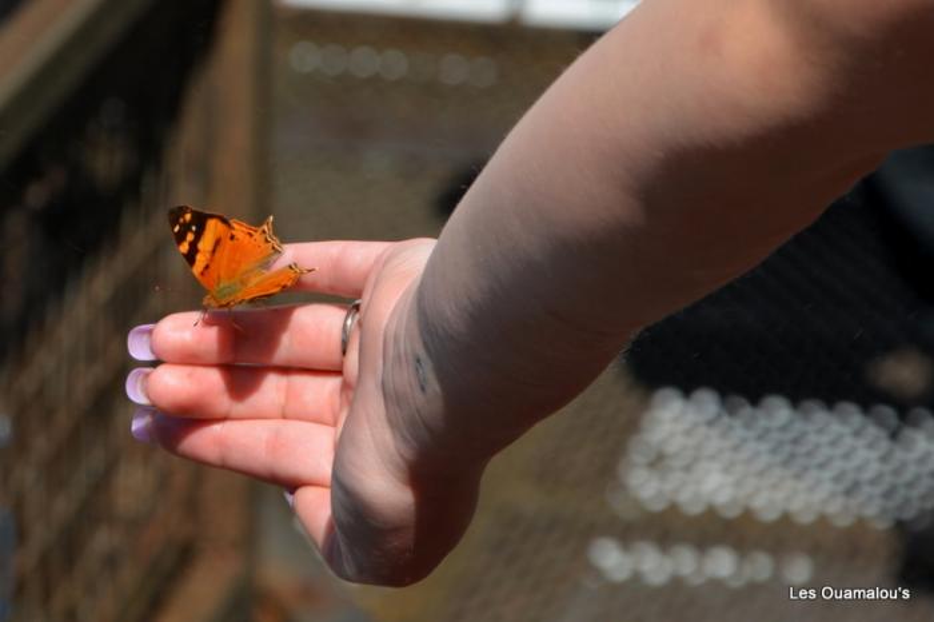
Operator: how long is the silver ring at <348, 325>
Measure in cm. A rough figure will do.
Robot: 2 cm
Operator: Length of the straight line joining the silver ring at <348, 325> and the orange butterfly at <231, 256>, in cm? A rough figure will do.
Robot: 5 cm
